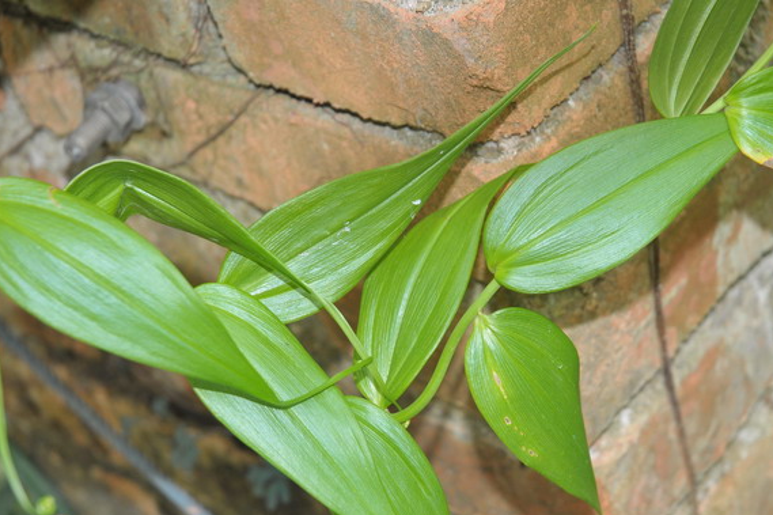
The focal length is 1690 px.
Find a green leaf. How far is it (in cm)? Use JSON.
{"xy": [349, 220], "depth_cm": 64.0}
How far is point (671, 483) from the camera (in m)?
0.84
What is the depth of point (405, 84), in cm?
66.9
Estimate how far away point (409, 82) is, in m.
0.67
